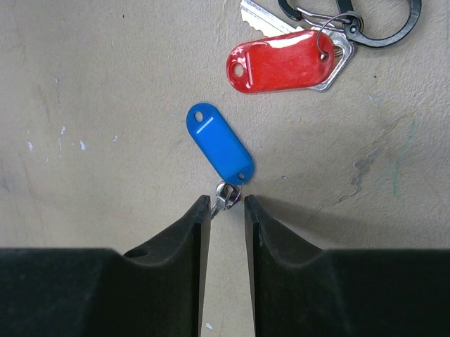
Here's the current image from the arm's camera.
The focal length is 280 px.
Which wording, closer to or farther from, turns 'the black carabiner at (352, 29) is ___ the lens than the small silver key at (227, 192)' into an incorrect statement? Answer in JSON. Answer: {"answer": "farther from"}
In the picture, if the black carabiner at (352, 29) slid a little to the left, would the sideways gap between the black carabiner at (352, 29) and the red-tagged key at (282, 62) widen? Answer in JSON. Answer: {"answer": "no"}
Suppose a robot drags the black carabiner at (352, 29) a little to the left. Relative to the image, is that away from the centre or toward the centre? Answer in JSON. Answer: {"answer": "toward the centre"}
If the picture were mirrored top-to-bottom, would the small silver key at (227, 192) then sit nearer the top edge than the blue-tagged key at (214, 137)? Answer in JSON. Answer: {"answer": "yes"}
